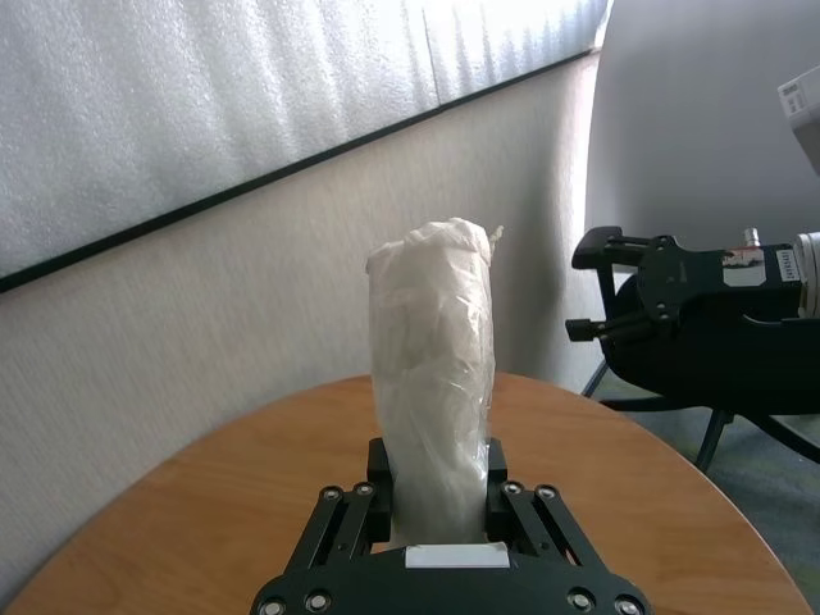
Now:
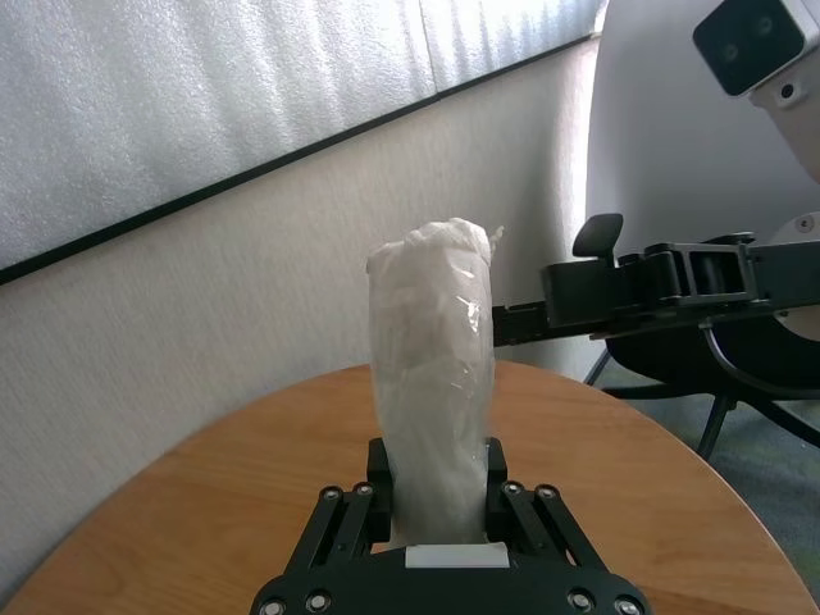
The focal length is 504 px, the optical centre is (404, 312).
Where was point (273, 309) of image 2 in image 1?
[274, 318]
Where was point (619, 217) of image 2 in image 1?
[618, 229]
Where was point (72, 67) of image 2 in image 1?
[80, 76]
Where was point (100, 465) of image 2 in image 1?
[98, 474]
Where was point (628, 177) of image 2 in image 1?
[627, 190]
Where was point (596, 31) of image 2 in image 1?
[596, 46]
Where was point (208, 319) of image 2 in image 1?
[209, 328]
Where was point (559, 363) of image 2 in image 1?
[557, 375]
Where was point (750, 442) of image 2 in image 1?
[747, 456]
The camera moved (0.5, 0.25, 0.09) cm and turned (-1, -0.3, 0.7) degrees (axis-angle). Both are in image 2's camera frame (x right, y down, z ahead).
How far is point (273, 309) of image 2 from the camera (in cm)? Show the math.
Same point in image 1: (274, 318)
Lens distortion: small
Without the rotation = (274, 318) rotated by (1, 0.3, -0.7) degrees = (277, 311)
Shift in x = 277 - 273 = 4 px, too small to triangulate
Depth by eye: about 64.7 cm
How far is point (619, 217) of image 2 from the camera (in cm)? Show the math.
Same point in image 1: (618, 229)
Lens distortion: small
Without the rotation = (618, 229) rotated by (1, 0.3, -0.7) degrees = (621, 217)
Shift in x = 621 - 619 = 2 px, too small to triangulate
Depth by eye: about 123.6 cm
